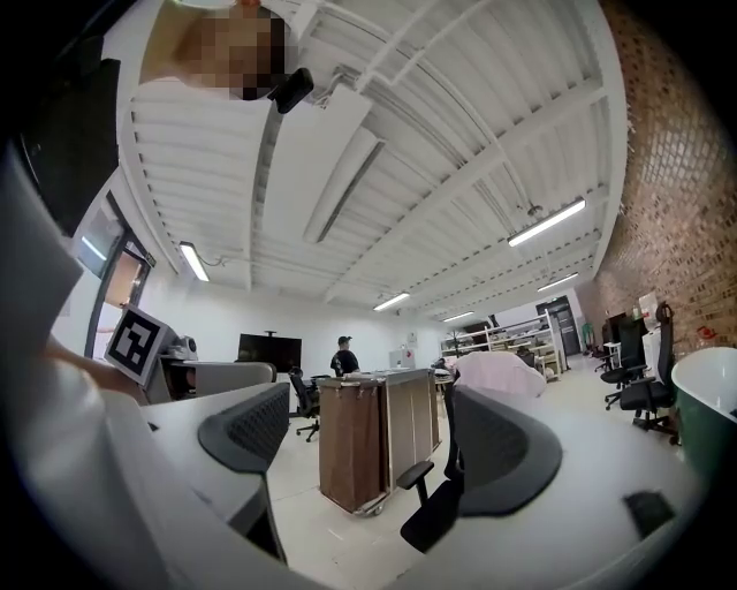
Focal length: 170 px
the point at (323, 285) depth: 387.2 centimeters
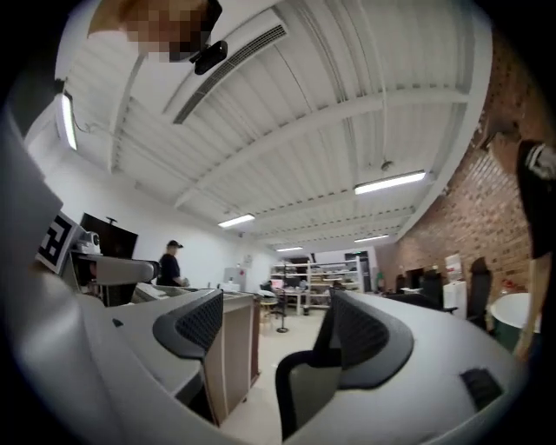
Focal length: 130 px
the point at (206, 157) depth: 181.5 centimeters
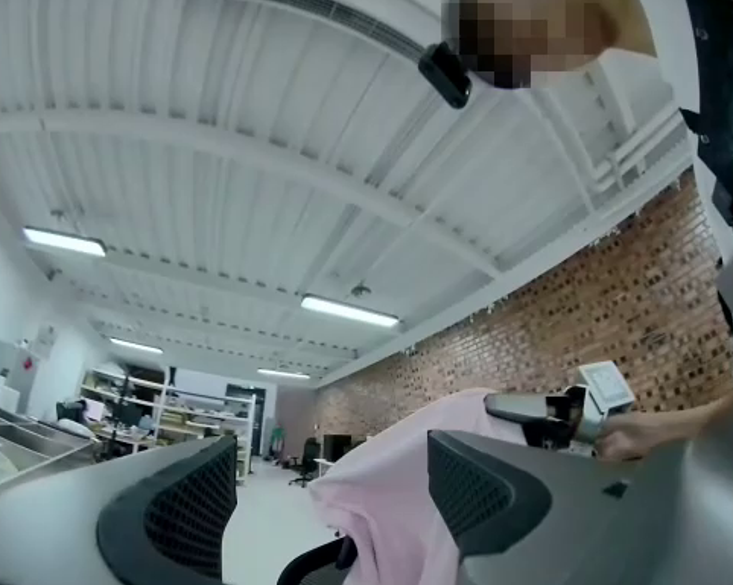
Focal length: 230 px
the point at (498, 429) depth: 21.9 centimeters
